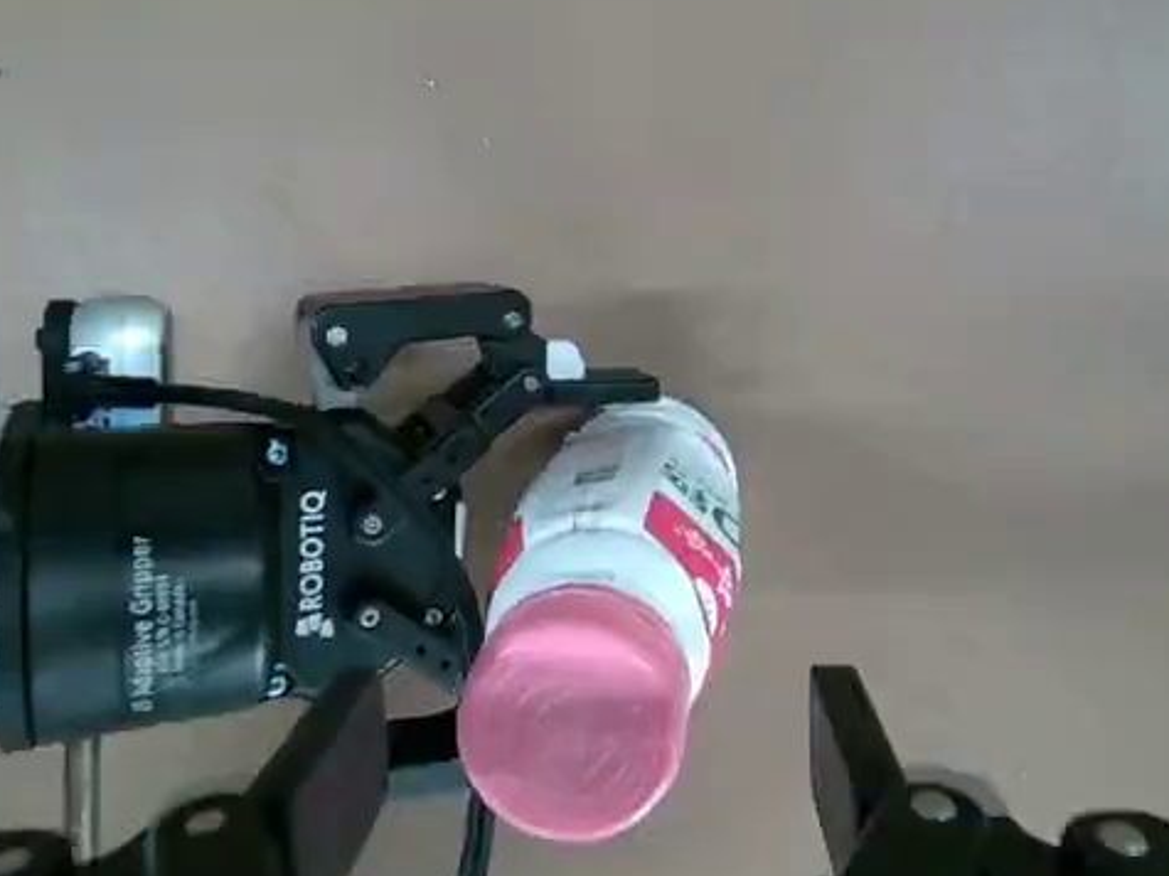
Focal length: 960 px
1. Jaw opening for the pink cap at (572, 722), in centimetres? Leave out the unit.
3.7
